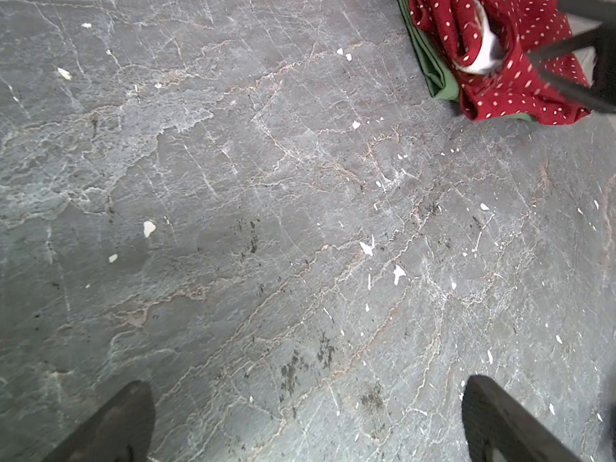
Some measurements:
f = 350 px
Horizontally in the frame, is the dark green skirt at (x=441, y=79) to the right or left of the hand?
Right.
Does a forward move of 4 inches take the gripper's fingertips past the dark green skirt at (x=441, y=79)?
No.
